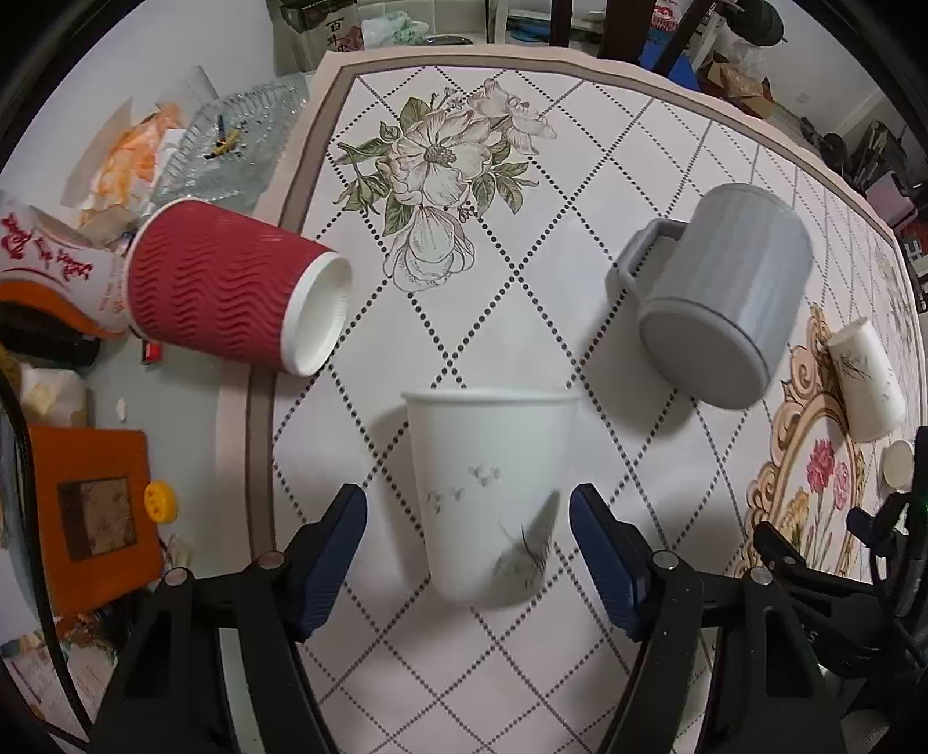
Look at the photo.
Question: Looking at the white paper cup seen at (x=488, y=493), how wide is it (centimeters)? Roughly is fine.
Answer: 5 cm

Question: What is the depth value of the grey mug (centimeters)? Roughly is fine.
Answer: 11 cm

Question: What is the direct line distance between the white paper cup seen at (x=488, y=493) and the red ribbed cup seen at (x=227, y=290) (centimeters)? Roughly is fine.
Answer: 13 cm

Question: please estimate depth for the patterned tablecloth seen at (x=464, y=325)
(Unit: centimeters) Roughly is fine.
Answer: 19 cm

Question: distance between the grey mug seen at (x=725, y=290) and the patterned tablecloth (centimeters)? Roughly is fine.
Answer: 13 cm

